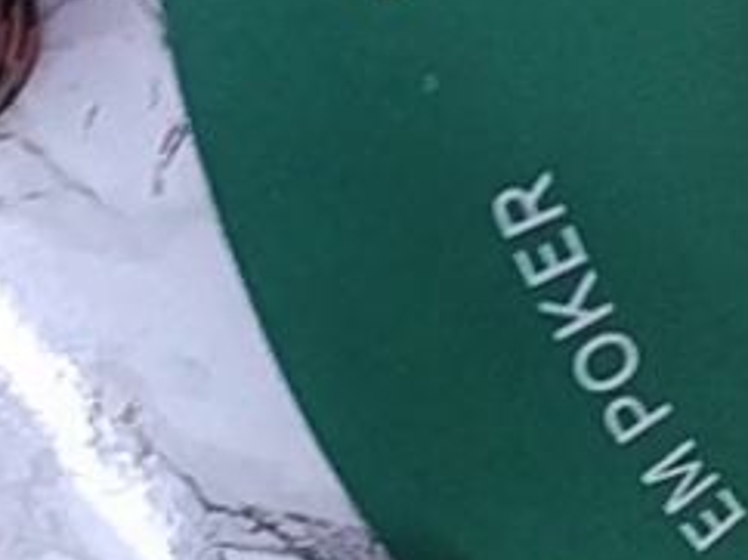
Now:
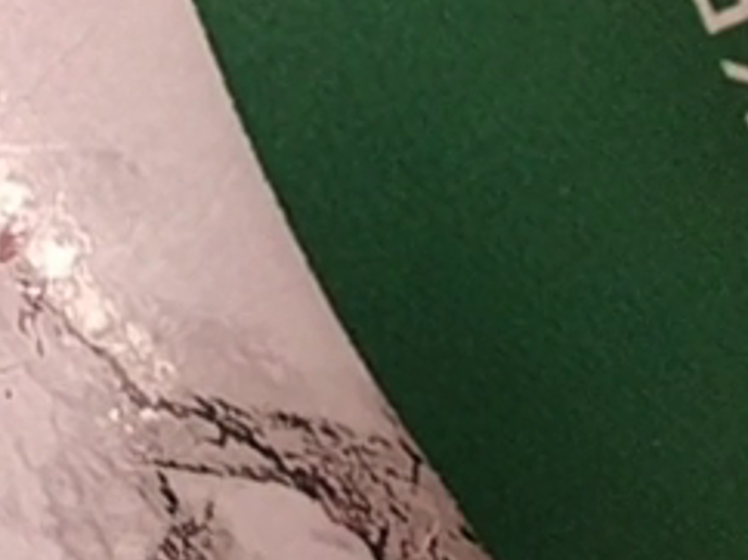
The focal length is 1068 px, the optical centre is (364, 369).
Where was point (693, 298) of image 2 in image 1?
[530, 439]
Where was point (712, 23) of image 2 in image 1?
[532, 280]
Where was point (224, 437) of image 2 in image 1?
[258, 528]
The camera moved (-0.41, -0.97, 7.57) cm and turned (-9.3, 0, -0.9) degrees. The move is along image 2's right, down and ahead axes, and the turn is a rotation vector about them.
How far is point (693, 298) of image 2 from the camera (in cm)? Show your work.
In image 1: (530, 439)
Lens distortion: too large to triangulate
Depth ~ 10.0 cm
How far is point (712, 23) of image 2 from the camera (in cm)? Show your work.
In image 1: (532, 280)
Lens distortion: too large to triangulate
Depth ~ 9.2 cm
